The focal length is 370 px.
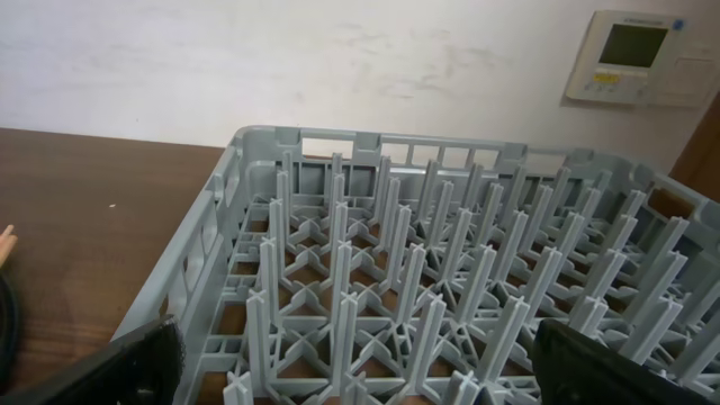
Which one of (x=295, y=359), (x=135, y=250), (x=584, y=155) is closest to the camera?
(x=295, y=359)

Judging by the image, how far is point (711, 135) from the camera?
61.1cm

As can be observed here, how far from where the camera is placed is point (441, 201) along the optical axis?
388 millimetres

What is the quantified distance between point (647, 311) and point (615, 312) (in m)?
0.035

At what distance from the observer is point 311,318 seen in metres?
0.290

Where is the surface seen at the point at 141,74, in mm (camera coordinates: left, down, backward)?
(335, -196, -562)

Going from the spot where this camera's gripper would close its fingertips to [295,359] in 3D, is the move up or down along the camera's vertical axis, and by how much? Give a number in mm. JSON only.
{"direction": "down", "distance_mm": 80}

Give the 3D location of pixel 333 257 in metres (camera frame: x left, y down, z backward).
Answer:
(0.021, 0.050, -0.329)

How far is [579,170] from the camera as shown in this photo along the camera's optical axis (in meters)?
0.493

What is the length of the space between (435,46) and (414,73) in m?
0.049

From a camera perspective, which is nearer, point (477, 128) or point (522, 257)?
point (522, 257)

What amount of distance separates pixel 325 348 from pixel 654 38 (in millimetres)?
654

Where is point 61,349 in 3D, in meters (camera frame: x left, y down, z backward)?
(0.220, 0.110, -0.269)

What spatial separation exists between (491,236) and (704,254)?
0.676ft

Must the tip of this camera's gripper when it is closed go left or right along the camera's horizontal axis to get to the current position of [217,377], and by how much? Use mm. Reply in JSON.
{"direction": "left", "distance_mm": 97}

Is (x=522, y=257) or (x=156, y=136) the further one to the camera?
(x=156, y=136)

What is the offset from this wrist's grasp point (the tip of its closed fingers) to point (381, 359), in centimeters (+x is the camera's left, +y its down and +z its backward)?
(-1.9, 8.3, -17.6)

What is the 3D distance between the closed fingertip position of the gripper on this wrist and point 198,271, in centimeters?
19.9

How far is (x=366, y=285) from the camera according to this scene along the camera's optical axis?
34.8 centimetres

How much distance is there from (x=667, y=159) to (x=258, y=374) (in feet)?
2.541

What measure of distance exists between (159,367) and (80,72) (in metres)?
0.655

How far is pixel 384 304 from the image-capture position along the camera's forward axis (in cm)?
32.7

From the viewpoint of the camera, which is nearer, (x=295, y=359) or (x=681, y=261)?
(x=295, y=359)

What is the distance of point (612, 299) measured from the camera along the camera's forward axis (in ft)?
1.181

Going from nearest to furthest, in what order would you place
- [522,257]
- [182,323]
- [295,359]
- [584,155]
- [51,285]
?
[182,323] → [295,359] → [51,285] → [522,257] → [584,155]

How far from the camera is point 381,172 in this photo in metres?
0.437

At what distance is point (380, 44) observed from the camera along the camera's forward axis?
0.544m
